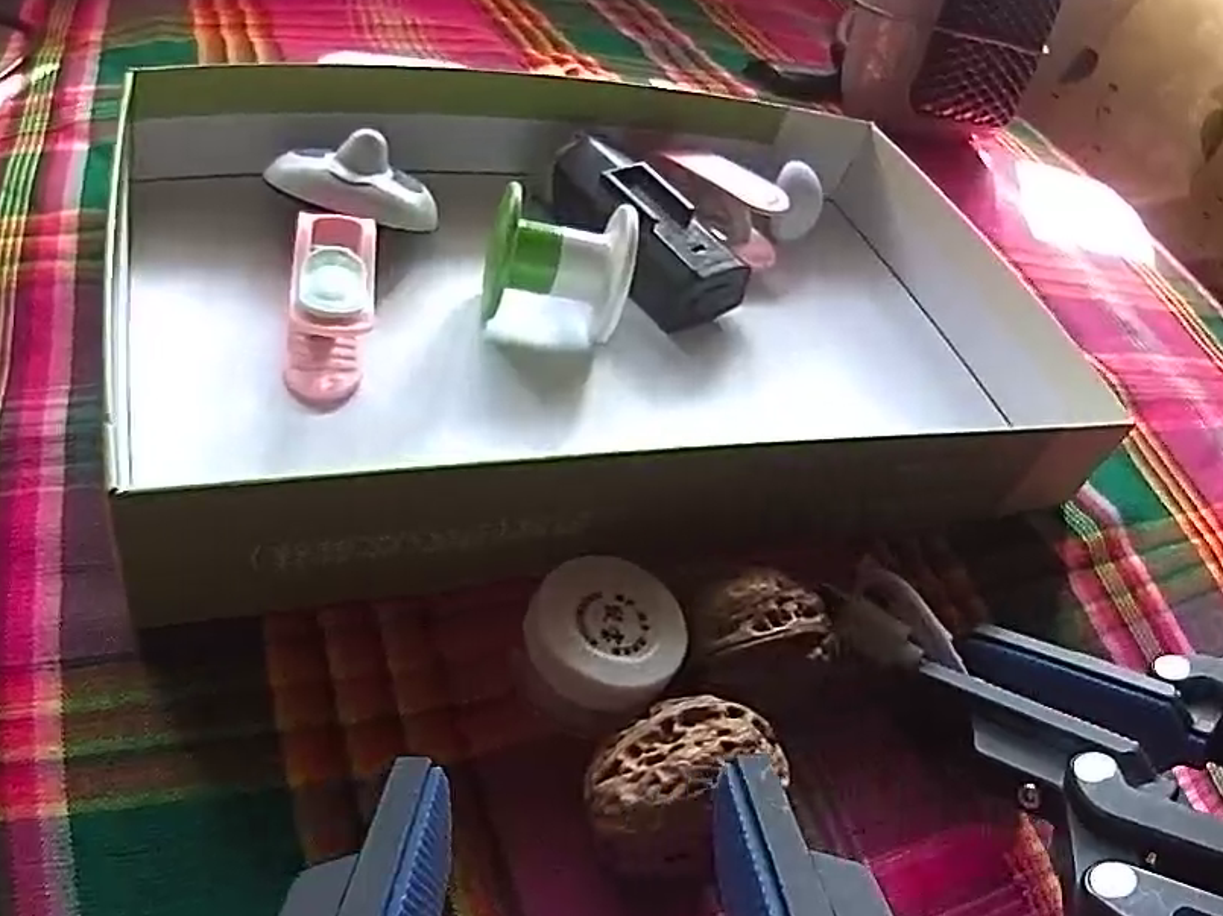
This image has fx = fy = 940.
Input: If the robot picked up the cardboard box at <886, 380>, which horizontal direction would it need to carry it to reach the white round lid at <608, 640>?
[A] right
[B] left
Output: [B]
Input: Is the white round lid less wide than 0.01 m?
[A] Yes
[B] No
Output: [B]
Input: Would getting the cardboard box at <886, 380> to the white round lid involve moving it closer to the camera or farther from the camera?
[A] closer
[B] farther
Output: [A]
Input: Up or down: where is the cardboard box at <886, 380> in the image relative to the white round lid?
[A] down
[B] up
Output: [B]
